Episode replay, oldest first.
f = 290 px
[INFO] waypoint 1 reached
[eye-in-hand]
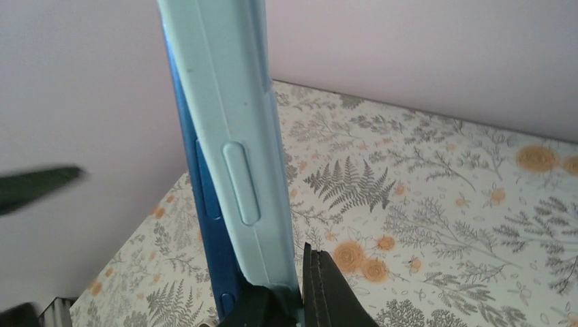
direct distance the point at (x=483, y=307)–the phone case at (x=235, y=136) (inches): 14
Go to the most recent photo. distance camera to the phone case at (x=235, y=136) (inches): 2
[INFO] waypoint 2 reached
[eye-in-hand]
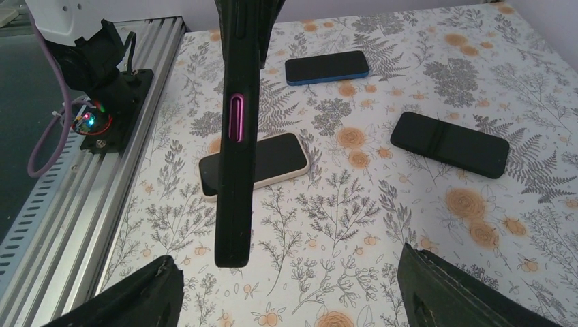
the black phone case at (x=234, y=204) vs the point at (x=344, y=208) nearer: black phone case at (x=234, y=204)
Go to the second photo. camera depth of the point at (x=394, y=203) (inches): 15
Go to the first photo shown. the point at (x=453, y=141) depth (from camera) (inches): 17
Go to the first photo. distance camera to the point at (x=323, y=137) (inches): 22
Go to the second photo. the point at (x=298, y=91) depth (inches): 20
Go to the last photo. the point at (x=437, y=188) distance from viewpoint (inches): 15
